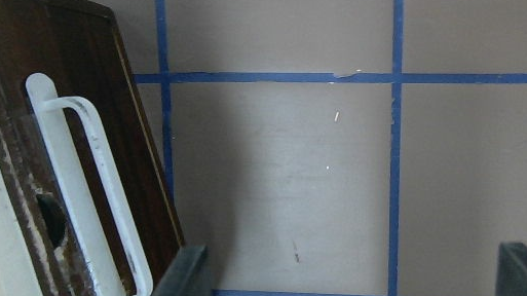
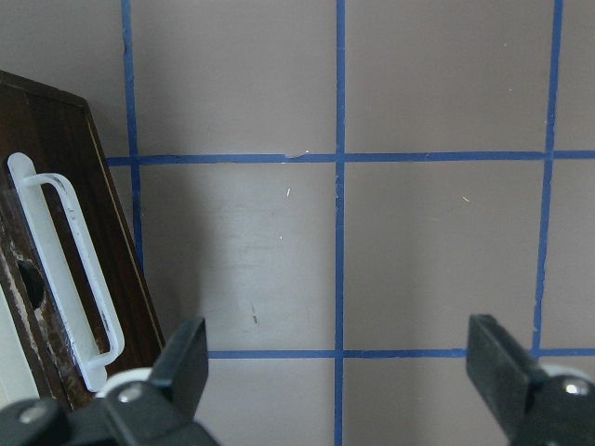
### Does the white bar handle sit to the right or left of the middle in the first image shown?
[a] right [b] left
[b]

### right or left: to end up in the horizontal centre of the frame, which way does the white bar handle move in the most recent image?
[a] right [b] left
[a]

